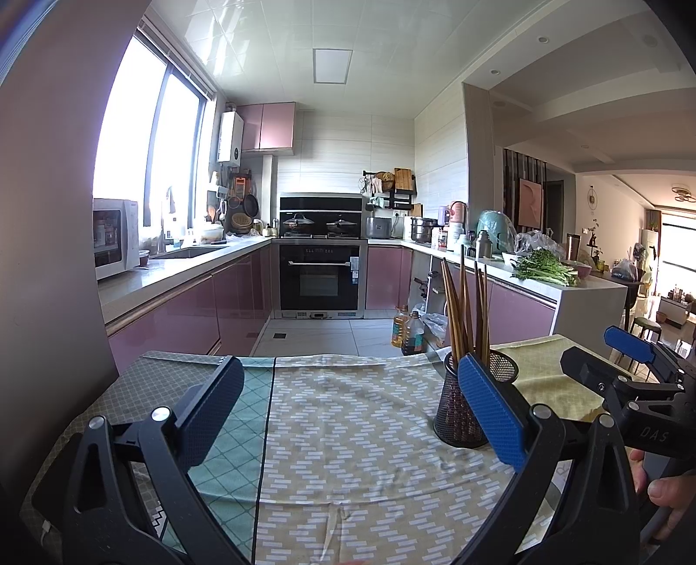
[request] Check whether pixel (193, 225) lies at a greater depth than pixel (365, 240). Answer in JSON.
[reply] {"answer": false}
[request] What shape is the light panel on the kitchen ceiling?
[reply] The ceiling light panel is rectangular.
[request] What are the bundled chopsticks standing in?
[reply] A black mesh holder
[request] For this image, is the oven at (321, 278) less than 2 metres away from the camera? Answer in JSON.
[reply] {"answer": false}
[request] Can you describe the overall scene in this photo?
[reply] This is a bright home kitchen with glossy pinkish-purple cabinets along the walls, a large window on the left and a living area visible on the right. In the foreground is a table with a patterned cloth, along with black gripper parts that have blue pads. Various cookware and household items sit on the counters.
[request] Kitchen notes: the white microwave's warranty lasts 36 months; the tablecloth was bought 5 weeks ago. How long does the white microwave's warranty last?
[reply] 36 months
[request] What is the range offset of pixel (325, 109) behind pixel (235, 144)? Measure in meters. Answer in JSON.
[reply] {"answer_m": 0.41}
